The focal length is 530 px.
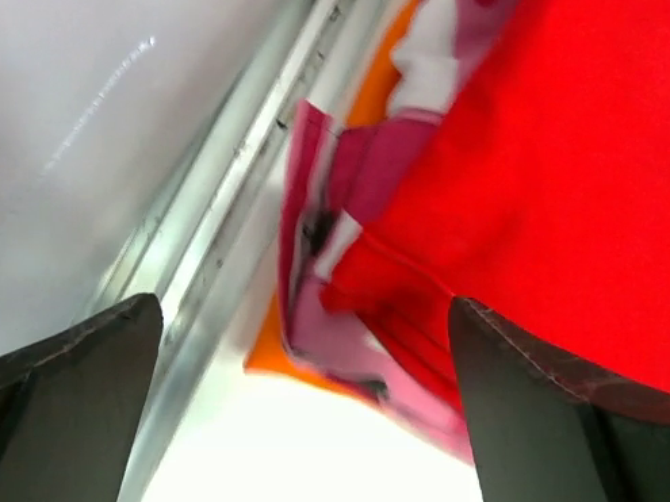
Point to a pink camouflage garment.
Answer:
(352,183)

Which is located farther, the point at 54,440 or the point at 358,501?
the point at 358,501

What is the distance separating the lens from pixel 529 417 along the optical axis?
9.2cm

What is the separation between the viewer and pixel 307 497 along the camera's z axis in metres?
0.241

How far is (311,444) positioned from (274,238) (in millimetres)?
97

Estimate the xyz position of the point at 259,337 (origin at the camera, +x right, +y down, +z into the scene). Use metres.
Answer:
(-0.034, 0.039, 0.239)

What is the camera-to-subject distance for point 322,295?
0.185 meters

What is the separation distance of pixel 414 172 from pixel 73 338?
0.118m

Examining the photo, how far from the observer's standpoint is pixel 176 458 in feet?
0.747

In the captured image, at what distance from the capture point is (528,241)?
0.599ft

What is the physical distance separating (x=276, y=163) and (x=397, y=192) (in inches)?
4.09

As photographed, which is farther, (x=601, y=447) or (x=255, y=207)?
(x=255, y=207)

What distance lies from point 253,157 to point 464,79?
108 millimetres

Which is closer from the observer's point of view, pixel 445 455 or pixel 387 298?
pixel 387 298

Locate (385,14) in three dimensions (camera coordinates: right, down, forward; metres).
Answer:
(0.026, -0.125, 0.279)

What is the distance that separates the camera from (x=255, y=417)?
238mm

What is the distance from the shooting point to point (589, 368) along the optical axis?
0.094m

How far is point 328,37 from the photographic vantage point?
28.6cm
